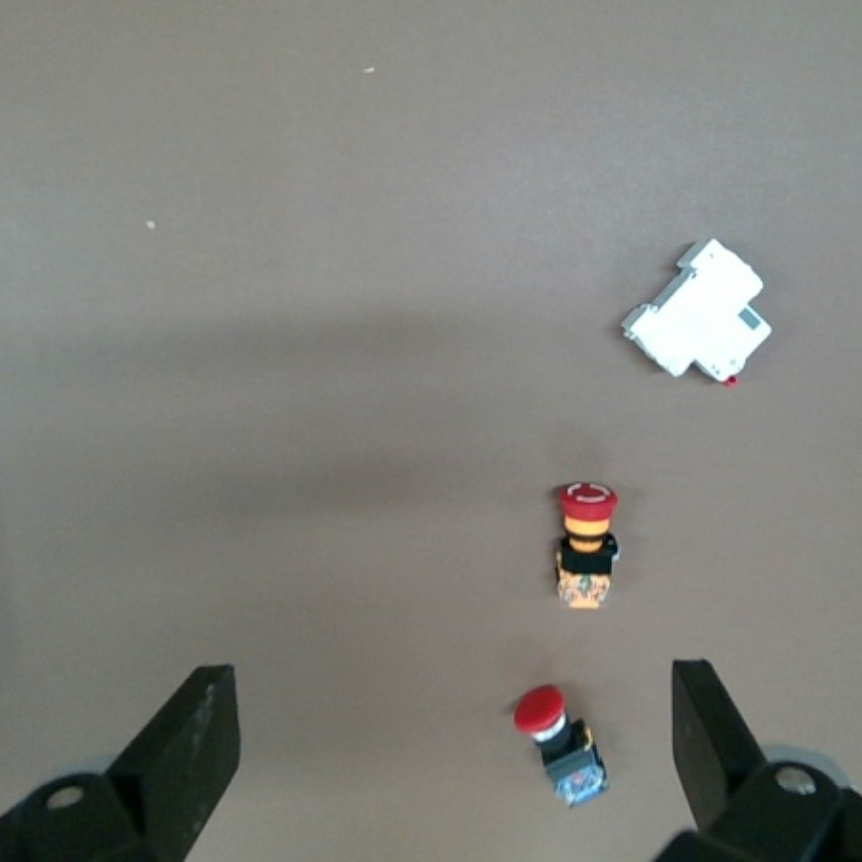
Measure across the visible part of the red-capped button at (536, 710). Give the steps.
Actual size: about 3.7 cm
Opposite edges: (514, 722), (562, 698)
Apparent size = sqrt((562 - 514)^2 + (722 - 698)^2) = 54 px
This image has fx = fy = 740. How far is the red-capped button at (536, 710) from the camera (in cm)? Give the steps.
Distance = focal length * actual size / apparent size = 740 * 3.7 / 54 = 50.7 cm
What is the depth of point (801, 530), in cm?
50.8
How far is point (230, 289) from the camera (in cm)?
47.1
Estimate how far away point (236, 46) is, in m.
0.442
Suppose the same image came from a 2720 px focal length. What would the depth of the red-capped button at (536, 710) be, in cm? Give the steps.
Distance = focal length * actual size / apparent size = 2720 * 3.7 / 54 = 186.4 cm
